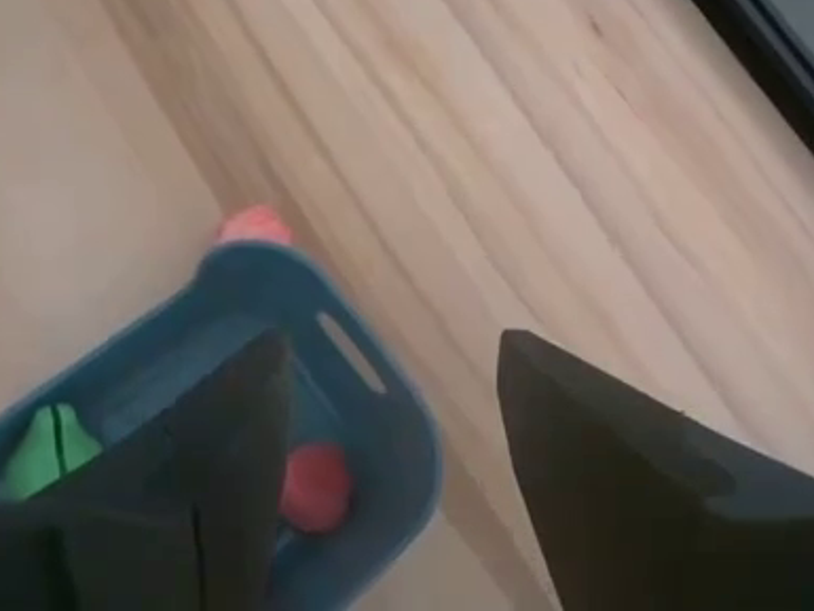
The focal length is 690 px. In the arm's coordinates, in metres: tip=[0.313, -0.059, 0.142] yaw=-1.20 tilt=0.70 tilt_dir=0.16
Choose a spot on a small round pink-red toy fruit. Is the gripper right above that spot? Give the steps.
Small round pink-red toy fruit: at (318, 483)
Where the gripper would land: (292, 415)
Gap right in the picture ≈ 0.007 m
Gap up in the picture ≈ -0.023 m
Picture right, in the arm's axes = (cos(yaw), sin(yaw)) = (cos(-1.20), sin(-1.20)) = (0.362, -0.932)
Picture up, in the arm's axes = (-sin(yaw), cos(yaw)) = (0.932, 0.362)
Move = gap right × picture right + gap up × picture up = 0.007 × (0.362, -0.932) + (-0.023) × (0.932, 0.362) = (-0.019, -0.015) m
New position = tip + move = (0.313, -0.059) + (-0.019, -0.015) = (0.294, -0.074) m
Distance to move = √((-0.019)² + (-0.015)²) = 0.024 m
Lined up (within 0.02 m)? 0.024 ≥ 0.02, so no
